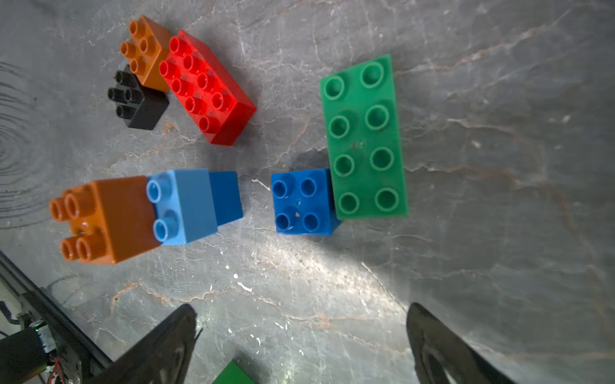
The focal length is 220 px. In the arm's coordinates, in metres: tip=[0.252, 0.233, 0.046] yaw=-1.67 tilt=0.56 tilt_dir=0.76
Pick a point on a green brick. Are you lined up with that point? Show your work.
Green brick: pixel (357, 92)
Going straight down, the gripper lands at: (330, 274)
Error right in the image ≈ 0.017 m
Error up in the image ≈ 0.090 m
Image right, in the arm's axes = (cos(yaw), sin(yaw)) = (cos(-1.67), sin(-1.67)) = (-0.099, -0.995)
Image up, in the arm's axes = (-sin(yaw), cos(yaw)) = (0.995, -0.099)
Move = error right * image right + error up * image up = 0.017 * (-0.099, -0.995) + 0.090 * (0.995, -0.099) = (0.088, -0.026) m
Target = tip + move = (0.252, 0.233) + (0.088, -0.026) = (0.340, 0.207) m
Distance to move = sqrt(0.088^2 + (-0.026)^2) = 0.092 m
Lined up (within 0.02 m)? 0.092 >= 0.02, so no
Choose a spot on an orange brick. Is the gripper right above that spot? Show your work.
Orange brick: pixel (107, 208)
Going straight down, the gripper lands at: (330, 274)
Error right in the image ≈ -0.067 m
Error up in the image ≈ 0.045 m
Image right, in the arm's axes = (cos(yaw), sin(yaw)) = (cos(-1.67), sin(-1.67)) = (-0.099, -0.995)
Image up, in the arm's axes = (-sin(yaw), cos(yaw)) = (0.995, -0.099)
Move = error right * image right + error up * image up = -0.067 * (-0.099, -0.995) + 0.045 * (0.995, -0.099) = (0.051, 0.062) m
Target = tip + move = (0.252, 0.233) + (0.051, 0.062) = (0.303, 0.295) m
Distance to move = sqrt(0.051^2 + 0.062^2) = 0.080 m
Lined up (within 0.02 m)? 0.080 >= 0.02, so no
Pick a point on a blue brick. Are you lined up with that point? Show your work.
Blue brick: pixel (302, 189)
Going straight down, the gripper lands at: (330, 274)
Error right in the image ≈ -0.008 m
Error up in the image ≈ 0.049 m
Image right, in the arm's axes = (cos(yaw), sin(yaw)) = (cos(-1.67), sin(-1.67)) = (-0.099, -0.995)
Image up, in the arm's axes = (-sin(yaw), cos(yaw)) = (0.995, -0.099)
Move = error right * image right + error up * image up = -0.008 * (-0.099, -0.995) + 0.049 * (0.995, -0.099) = (0.050, 0.003) m
Target = tip + move = (0.252, 0.233) + (0.050, 0.003) = (0.302, 0.236) m
Distance to move = sqrt(0.050^2 + 0.003^2) = 0.050 m
Lined up (within 0.02 m)? 0.050 >= 0.02, so no
